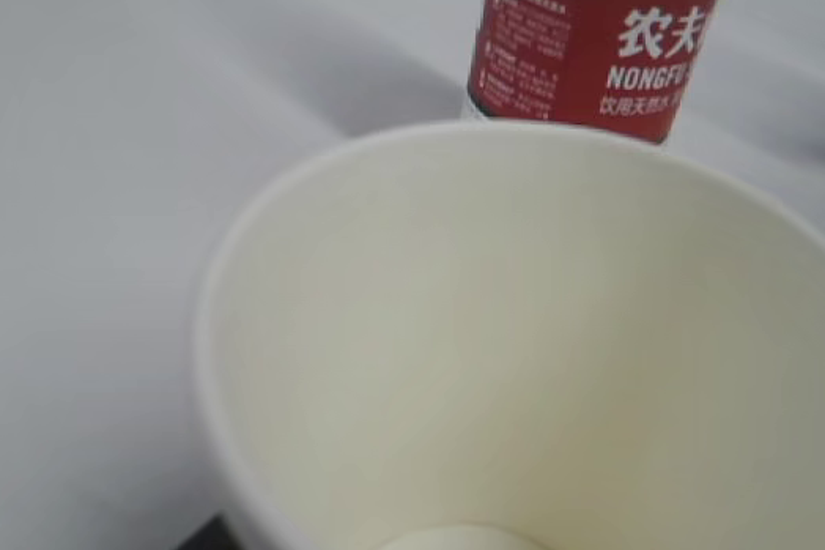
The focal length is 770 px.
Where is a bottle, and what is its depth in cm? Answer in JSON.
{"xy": [591, 40], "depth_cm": 17.7}
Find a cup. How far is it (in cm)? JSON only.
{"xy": [477, 498], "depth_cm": 13.7}
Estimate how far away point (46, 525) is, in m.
0.132
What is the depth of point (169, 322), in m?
0.175
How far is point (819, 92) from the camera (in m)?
0.368
